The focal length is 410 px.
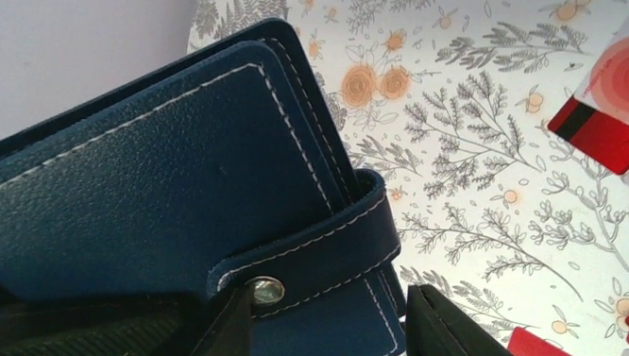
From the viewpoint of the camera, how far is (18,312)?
0.293 ft

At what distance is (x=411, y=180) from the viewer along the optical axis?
342mm

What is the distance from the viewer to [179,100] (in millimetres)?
72

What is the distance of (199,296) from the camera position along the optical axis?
3.83 inches

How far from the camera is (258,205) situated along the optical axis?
8.7 centimetres

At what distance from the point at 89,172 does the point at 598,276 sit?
0.285 meters

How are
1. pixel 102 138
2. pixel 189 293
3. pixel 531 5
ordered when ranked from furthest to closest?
pixel 531 5 > pixel 189 293 > pixel 102 138

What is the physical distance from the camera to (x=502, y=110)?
290mm

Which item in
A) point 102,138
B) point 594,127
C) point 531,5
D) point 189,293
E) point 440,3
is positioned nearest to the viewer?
point 102,138

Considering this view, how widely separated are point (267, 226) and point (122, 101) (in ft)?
0.126

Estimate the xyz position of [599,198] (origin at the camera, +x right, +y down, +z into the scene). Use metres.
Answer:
(0.179, 0.013, 0.248)

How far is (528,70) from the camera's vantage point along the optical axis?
0.278 m

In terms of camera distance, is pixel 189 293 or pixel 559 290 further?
pixel 559 290

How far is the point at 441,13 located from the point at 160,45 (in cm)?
46.1

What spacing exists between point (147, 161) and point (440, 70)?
0.294m

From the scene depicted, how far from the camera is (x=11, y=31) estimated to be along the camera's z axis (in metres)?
0.500

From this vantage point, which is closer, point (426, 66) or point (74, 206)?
point (74, 206)

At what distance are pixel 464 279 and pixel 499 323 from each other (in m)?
0.037

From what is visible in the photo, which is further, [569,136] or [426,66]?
[426,66]

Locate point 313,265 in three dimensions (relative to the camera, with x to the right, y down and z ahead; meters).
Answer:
(0.000, 0.020, 0.095)

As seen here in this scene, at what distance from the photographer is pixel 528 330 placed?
276 millimetres

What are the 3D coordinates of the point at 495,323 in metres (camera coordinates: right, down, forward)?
(0.131, 0.105, 0.291)

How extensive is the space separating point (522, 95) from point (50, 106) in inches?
22.42
